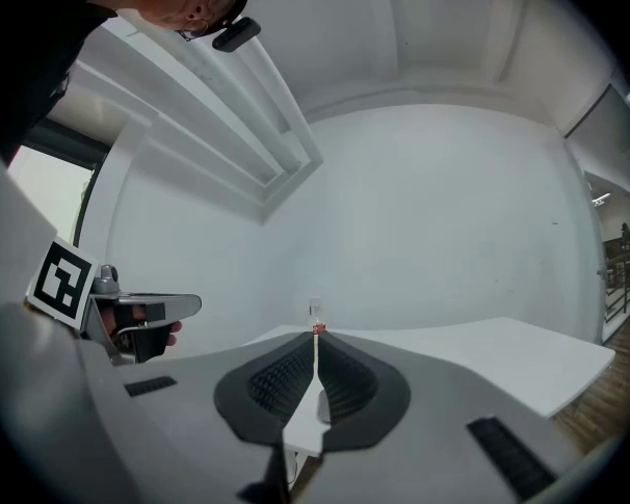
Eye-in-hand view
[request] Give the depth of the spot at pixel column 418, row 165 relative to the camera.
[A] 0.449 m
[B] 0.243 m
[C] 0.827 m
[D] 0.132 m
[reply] C
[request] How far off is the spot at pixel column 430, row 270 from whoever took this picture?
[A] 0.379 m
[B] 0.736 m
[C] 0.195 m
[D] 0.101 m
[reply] B
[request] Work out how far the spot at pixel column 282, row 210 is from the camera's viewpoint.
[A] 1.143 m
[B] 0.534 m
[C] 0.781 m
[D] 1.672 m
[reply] A
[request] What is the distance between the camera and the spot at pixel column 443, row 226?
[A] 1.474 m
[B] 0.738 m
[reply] B
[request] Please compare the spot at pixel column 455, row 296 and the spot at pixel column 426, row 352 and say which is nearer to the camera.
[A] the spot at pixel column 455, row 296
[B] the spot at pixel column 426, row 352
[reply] B
